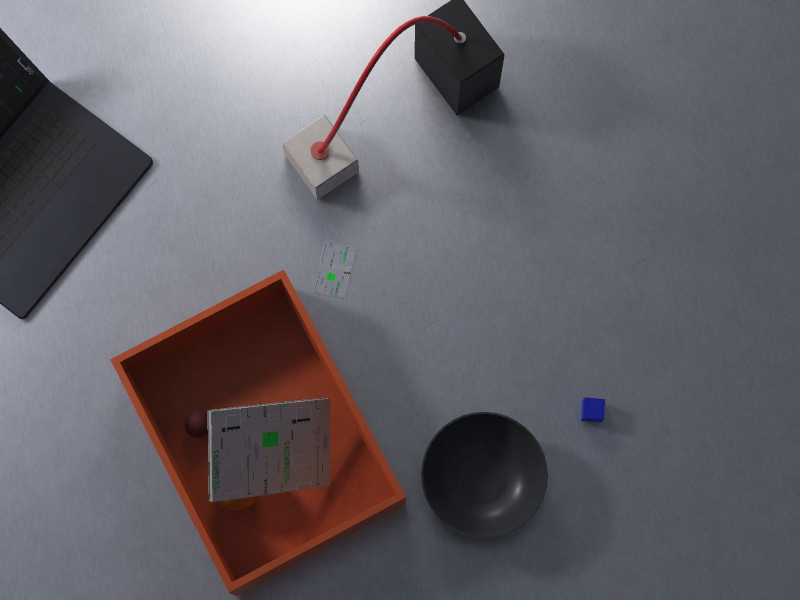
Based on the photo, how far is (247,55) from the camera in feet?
9.47

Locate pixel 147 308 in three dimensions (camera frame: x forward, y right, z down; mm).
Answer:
(2794, -407, 14)

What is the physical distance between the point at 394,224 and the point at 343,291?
0.456ft

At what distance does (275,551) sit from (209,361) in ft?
1.05

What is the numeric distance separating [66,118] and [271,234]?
39.1cm

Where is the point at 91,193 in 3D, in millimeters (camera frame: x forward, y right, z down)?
(2823, -503, -174)

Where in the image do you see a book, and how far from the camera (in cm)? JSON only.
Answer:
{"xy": [268, 448], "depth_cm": 265.1}

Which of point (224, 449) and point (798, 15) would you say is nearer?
point (224, 449)

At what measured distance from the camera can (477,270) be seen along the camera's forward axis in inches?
110.52

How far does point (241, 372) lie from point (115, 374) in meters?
0.20

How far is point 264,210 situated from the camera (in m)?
2.83

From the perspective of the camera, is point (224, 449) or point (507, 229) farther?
point (507, 229)

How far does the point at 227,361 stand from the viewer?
9.096ft

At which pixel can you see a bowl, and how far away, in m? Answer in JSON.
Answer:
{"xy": [484, 475], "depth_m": 2.732}

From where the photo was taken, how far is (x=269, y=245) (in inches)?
110.88

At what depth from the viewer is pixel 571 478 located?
8.973 ft

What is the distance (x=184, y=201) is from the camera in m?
2.83

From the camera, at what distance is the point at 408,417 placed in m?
2.76
